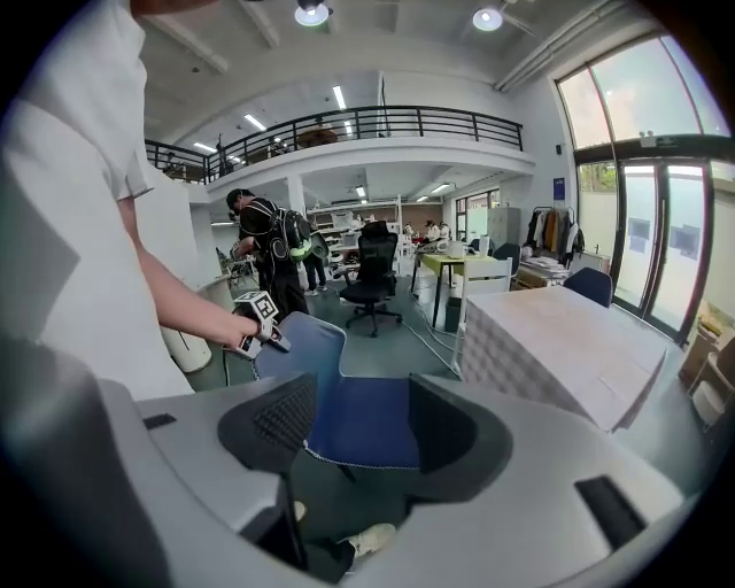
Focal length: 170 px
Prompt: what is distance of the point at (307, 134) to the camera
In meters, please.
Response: 2.97 m

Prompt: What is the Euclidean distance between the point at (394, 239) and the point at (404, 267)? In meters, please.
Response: 2.43 m

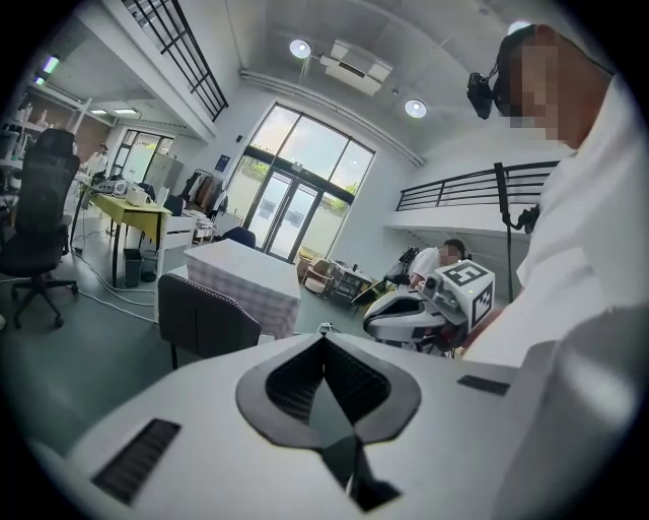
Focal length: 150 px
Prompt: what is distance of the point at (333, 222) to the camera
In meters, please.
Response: 4.45 m

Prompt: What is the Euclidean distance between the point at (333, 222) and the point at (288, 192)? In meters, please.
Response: 1.56 m

